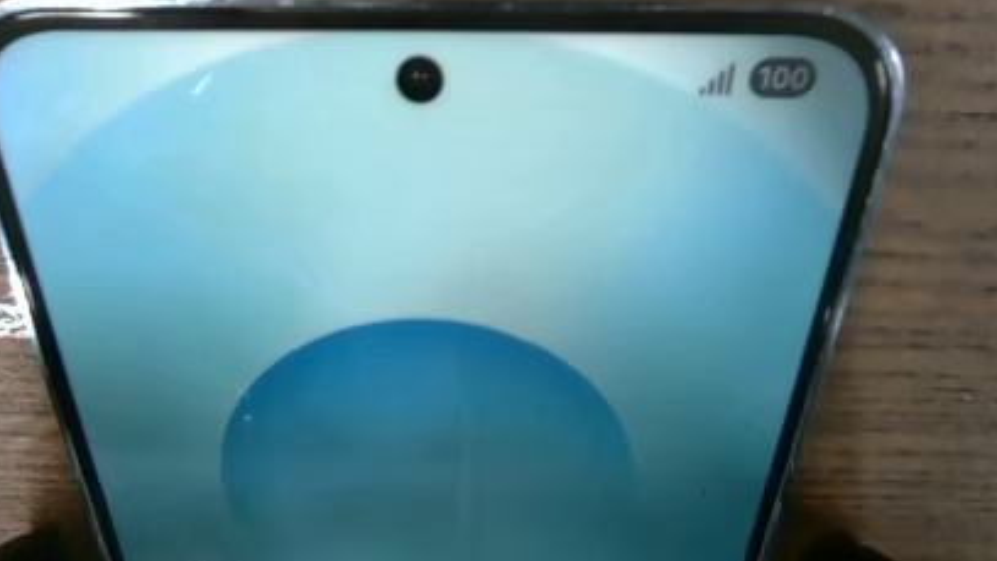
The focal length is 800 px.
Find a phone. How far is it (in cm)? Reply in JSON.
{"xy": [432, 238], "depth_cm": 6.5}
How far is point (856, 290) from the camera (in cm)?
7.8
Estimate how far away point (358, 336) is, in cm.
7.1
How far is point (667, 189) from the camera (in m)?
0.06
